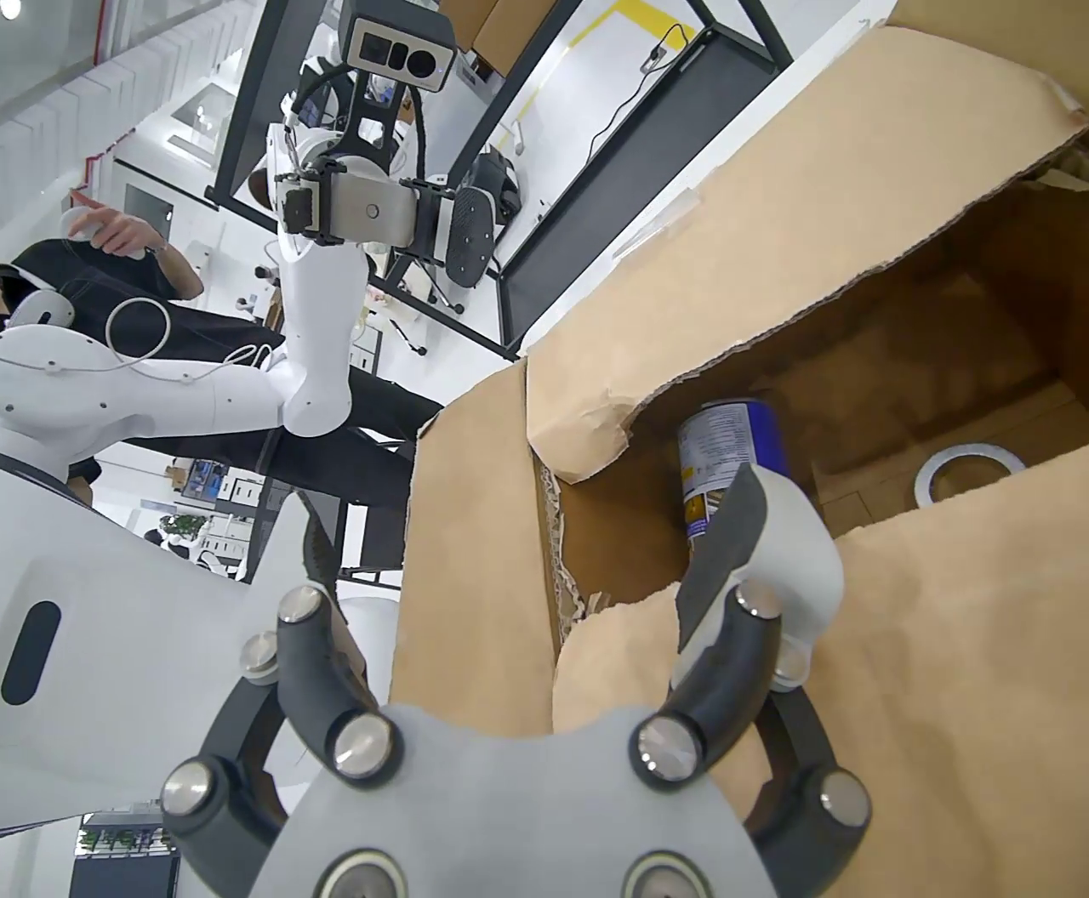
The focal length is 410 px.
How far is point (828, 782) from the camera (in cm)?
6.3
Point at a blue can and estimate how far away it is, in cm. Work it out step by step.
Pixel: (732, 451)
Edges: (681, 474), (786, 460)
Size in the image = sqrt((786 - 681)^2 + (474 - 460)^2) = 106 px
Physical size: about 6.3 cm
Depth = focal length * physical size / size in the image = 410 * 6.3 / 106 = 24.4 cm
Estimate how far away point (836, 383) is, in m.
0.272
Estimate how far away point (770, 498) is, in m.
0.084
